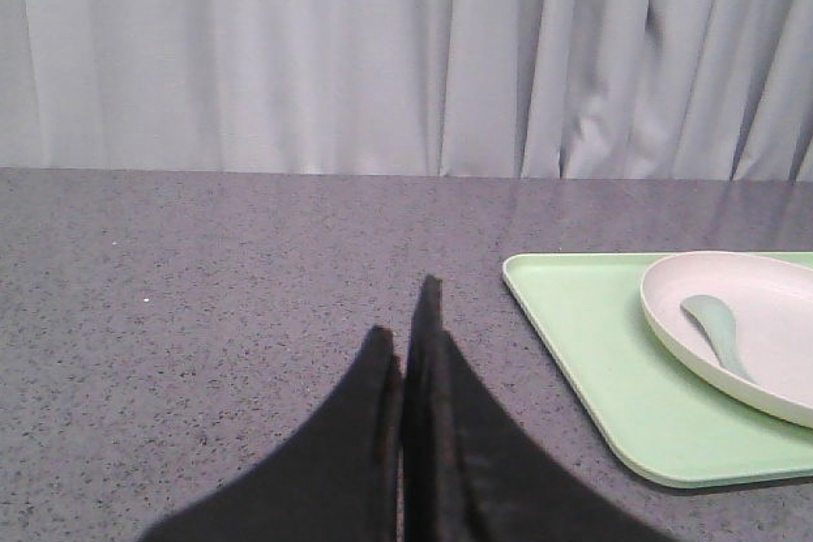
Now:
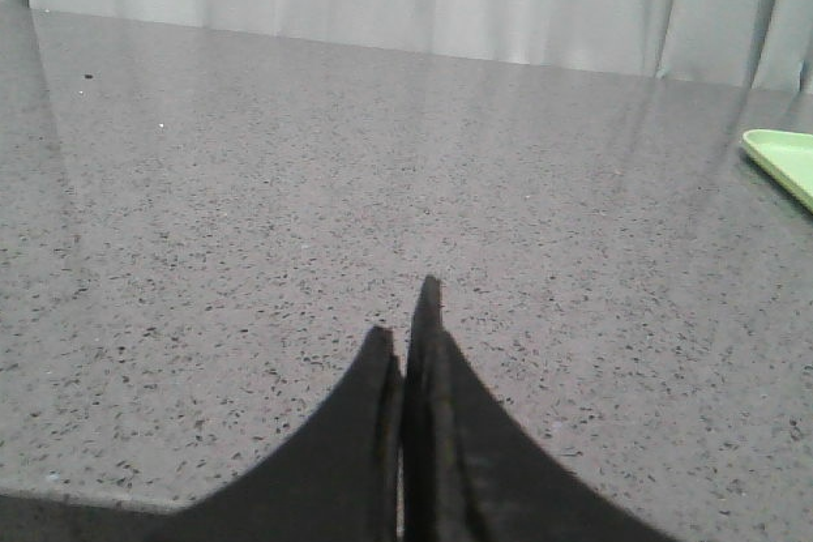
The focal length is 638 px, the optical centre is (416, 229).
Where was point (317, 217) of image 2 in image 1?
[80, 476]
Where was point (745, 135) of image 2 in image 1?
[505, 264]
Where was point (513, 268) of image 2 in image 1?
hidden
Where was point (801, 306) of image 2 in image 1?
hidden
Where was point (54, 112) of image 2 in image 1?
out of view
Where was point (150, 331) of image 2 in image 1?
out of view
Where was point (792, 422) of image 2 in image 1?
out of view
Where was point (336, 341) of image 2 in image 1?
out of view
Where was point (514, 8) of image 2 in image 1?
[300, 122]
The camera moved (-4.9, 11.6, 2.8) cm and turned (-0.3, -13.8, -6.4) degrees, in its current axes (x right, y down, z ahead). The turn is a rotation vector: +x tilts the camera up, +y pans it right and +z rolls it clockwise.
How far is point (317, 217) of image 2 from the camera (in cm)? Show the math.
Same point in image 1: (80, 476)
Lens distortion: small
With the camera's turn undone = (80, 476) rotated by (0.3, 13.8, 6.4) degrees = (235, 422)
Disparity in y = 422 - 217 = 205 px
Pixels from centre = 422 - 229 = 193 px
Depth = (focal length * move down - pixels from centre * move ahead) / disparity = (638 * 11.6 - 193 * 2.8) / 205 = (7400.8 - 540.4) / 205 = 6860.4 / 205 = 33.5 cm
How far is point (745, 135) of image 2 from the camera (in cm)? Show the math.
Same point in image 1: (505, 264)
Lens distortion: small
With the camera's turn undone = (505, 264) rotated by (0.3, 13.8, 6.4) degrees = (665, 282)
Disparity in y = 282 - 135 = 147 px
Pixels from centre = 282 - 229 = 53 px
Depth = (focal length * move down - pixels from centre * move ahead) / disparity = (638 * 11.6 - 53 * 2.8) / 147 = (7400.8 - 148.4) / 147 = 7252.4 / 147 = 49.3 cm
